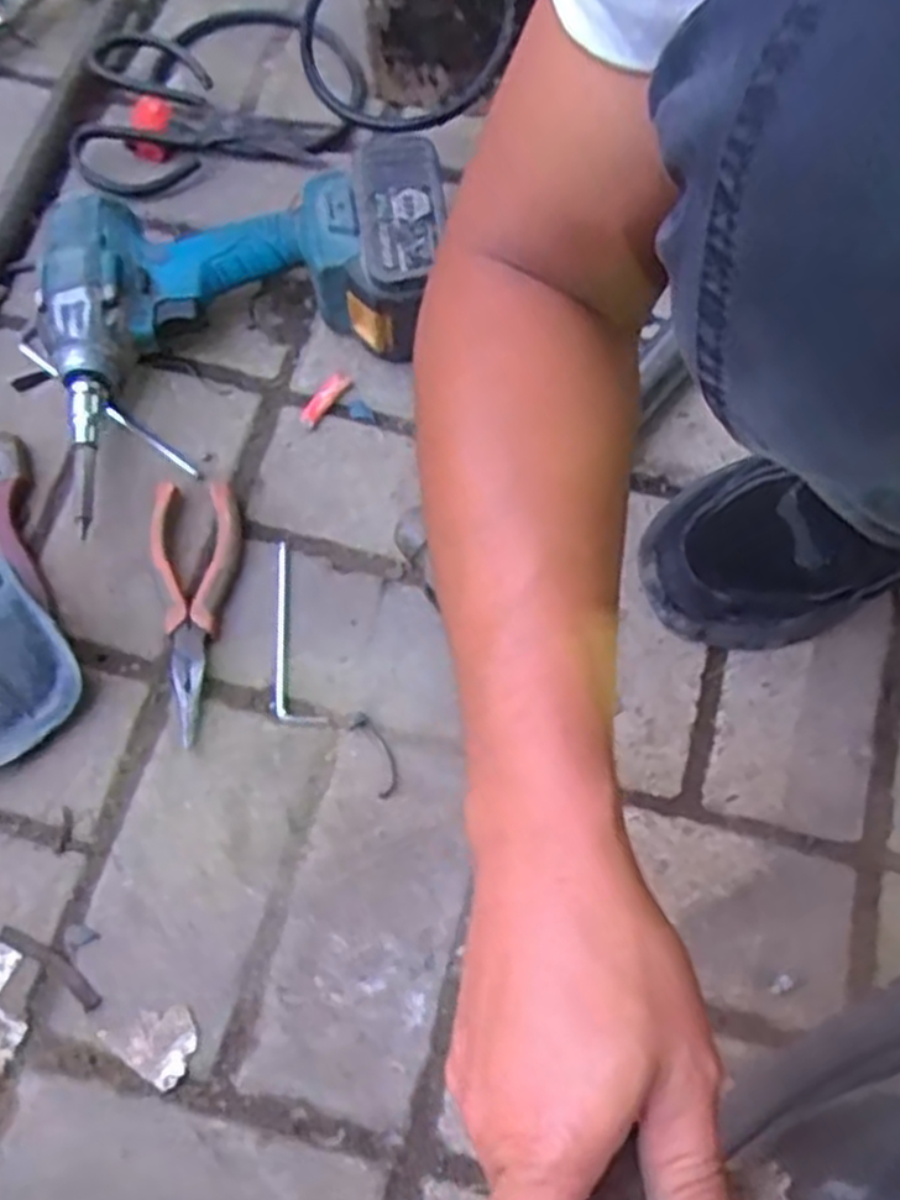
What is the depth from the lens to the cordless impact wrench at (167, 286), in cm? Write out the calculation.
Edge pixels: (20, 350), (444, 211)
Actual span across the view ≈ 26.7 cm
Span in pixels = √((444 − 20)² + (350 − 211)²) = 446 px
Focal length ≈ 940 px
Depth = focal length × actual span / span in pixels = 940 × 26.7 / 446 = 56.3 cm
